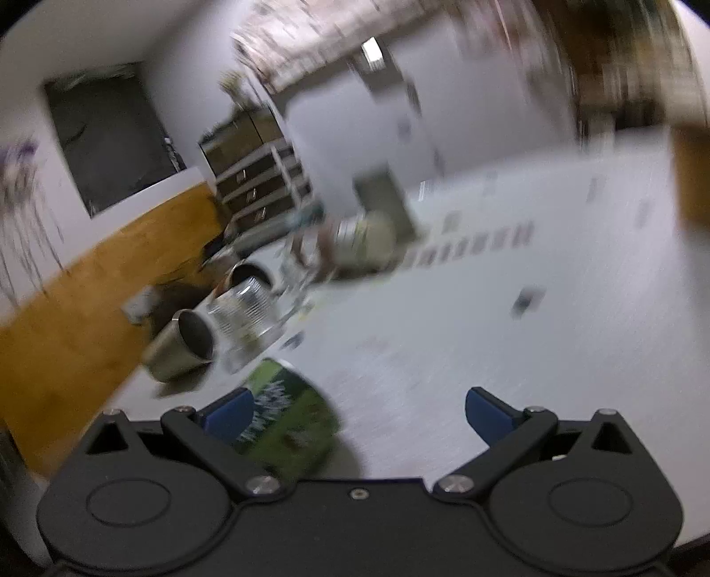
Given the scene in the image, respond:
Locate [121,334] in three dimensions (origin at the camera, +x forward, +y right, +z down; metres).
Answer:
(1.011, -0.918, 0.101)

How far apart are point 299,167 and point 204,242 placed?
0.59 metres

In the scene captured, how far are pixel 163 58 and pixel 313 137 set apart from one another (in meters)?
1.04

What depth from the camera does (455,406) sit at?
208 millimetres

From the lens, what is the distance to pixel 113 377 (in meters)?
0.96

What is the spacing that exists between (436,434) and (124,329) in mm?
1269

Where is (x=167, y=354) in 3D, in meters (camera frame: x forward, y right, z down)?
(0.397, -0.270, 0.064)

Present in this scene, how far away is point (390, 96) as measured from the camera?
1084 millimetres

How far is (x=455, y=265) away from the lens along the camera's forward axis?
36.4 centimetres

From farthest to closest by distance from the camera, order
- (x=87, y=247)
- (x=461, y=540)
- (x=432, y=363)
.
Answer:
(x=87, y=247) → (x=432, y=363) → (x=461, y=540)

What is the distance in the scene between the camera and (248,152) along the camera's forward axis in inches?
46.57

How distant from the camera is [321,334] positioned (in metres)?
0.37

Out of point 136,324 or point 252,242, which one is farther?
point 252,242

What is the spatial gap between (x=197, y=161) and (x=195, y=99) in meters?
0.34

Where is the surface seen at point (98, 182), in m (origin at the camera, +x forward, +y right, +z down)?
(1.019, -1.156, -0.550)

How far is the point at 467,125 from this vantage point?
107.2cm

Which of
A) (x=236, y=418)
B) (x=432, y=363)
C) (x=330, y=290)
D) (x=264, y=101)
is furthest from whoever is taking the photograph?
(x=264, y=101)

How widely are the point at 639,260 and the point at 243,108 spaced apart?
136.3 centimetres

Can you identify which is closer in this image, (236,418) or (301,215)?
(236,418)

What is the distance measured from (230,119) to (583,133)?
4.613 feet

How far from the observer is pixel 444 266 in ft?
1.23

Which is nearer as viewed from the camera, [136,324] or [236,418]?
[236,418]

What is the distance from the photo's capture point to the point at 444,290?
331 millimetres
